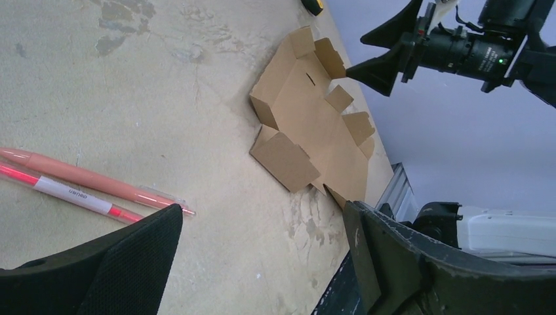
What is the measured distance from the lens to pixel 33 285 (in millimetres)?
61

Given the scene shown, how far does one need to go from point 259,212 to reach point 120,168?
0.164 metres

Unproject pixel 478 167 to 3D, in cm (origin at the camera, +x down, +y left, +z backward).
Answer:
(2.1, -47.7, -67.7)

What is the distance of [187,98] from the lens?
1.010 feet

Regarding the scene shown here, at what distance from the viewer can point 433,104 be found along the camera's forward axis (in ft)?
2.238

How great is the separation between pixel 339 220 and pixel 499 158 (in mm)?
453

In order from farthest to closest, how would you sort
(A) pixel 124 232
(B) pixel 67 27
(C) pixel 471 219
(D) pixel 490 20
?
(C) pixel 471 219 → (D) pixel 490 20 → (B) pixel 67 27 → (A) pixel 124 232

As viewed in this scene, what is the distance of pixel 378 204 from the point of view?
609 mm

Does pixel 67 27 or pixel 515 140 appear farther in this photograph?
pixel 515 140

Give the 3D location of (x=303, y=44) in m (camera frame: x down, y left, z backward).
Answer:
(-0.199, -0.039, -0.492)

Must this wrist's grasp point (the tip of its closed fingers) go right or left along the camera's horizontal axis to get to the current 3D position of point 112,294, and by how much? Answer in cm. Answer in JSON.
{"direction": "left", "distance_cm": 4.6}

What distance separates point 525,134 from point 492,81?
0.351 meters

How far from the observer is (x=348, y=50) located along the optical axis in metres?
0.743

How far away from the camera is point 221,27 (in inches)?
14.85

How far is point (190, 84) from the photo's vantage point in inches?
12.37

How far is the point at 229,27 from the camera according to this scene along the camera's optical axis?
388 millimetres

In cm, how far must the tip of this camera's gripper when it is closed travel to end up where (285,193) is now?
24.4

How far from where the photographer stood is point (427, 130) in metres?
0.712

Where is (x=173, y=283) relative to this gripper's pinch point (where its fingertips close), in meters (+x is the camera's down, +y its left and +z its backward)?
(0.085, 0.088, -0.098)

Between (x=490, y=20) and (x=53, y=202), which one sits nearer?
(x=53, y=202)

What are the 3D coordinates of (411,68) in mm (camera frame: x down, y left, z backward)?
(-130, -187, -406)

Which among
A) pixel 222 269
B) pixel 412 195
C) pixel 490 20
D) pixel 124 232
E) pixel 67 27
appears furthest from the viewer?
pixel 412 195

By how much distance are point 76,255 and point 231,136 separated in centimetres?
26.7

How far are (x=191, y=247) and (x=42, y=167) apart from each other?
0.135 m

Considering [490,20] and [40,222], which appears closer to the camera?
[40,222]

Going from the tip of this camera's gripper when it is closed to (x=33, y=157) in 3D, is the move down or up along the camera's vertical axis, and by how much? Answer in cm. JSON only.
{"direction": "up", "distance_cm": 2.6}

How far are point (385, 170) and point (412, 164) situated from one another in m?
0.123
